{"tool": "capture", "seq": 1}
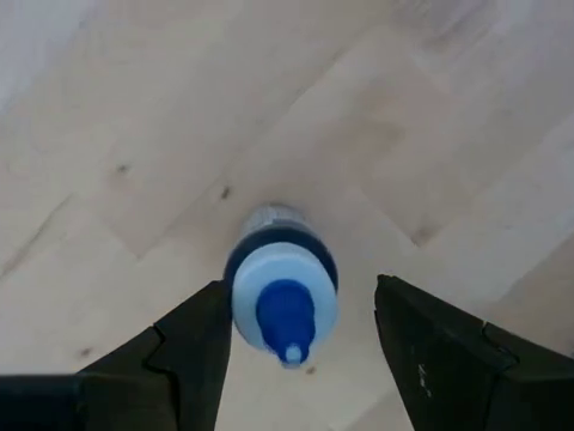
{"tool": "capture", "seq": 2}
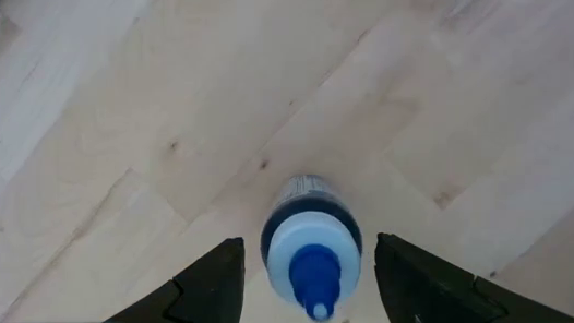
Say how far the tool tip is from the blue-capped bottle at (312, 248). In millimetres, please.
8 mm
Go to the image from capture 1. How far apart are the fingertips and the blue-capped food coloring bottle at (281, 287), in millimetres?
9 mm
